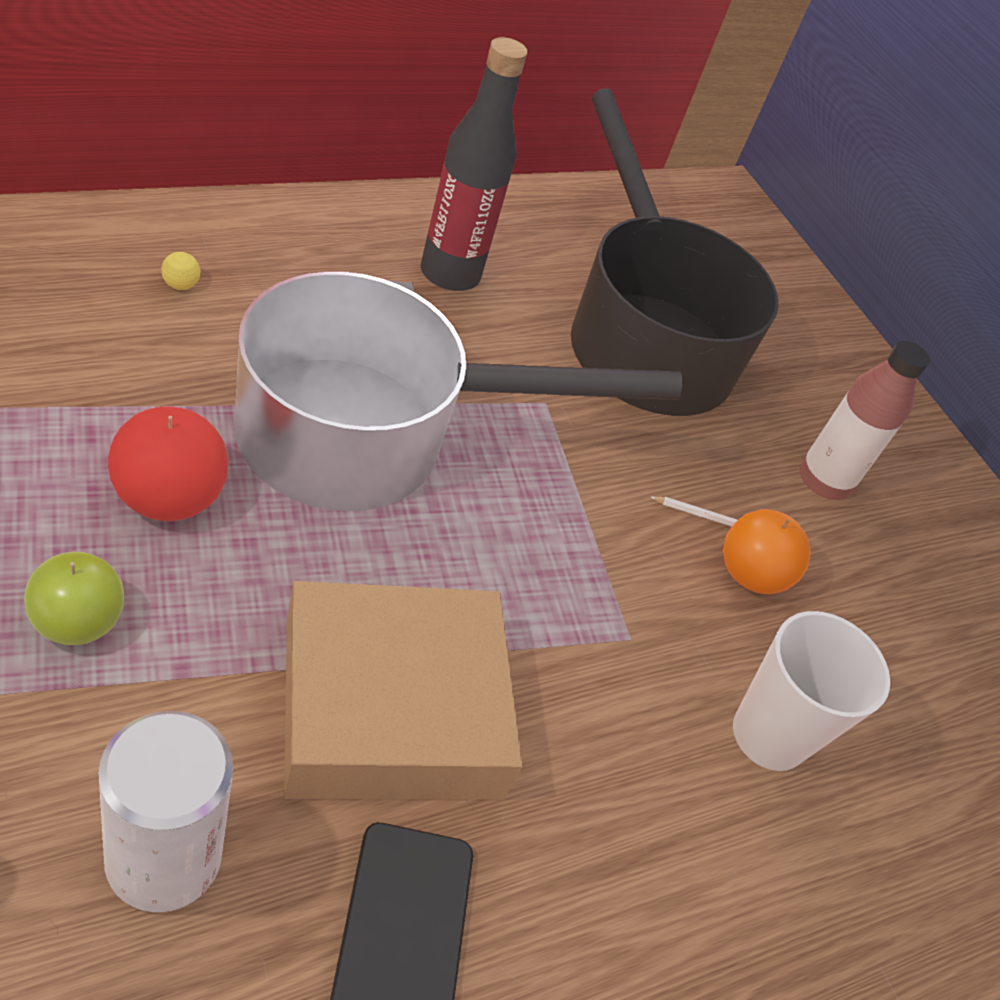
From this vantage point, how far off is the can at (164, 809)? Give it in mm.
From the lens, the can at (164, 809) is about 559 millimetres away.
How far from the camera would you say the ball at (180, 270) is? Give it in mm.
The camera is separated from the ball at (180, 270) by 951 millimetres.
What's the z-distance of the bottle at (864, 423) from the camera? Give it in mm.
Measured from the camera, the bottle at (864, 423) is 935 millimetres away.
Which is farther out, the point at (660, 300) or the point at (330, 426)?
Of the point at (660, 300) and the point at (330, 426), the one with the larger depth is the point at (660, 300).
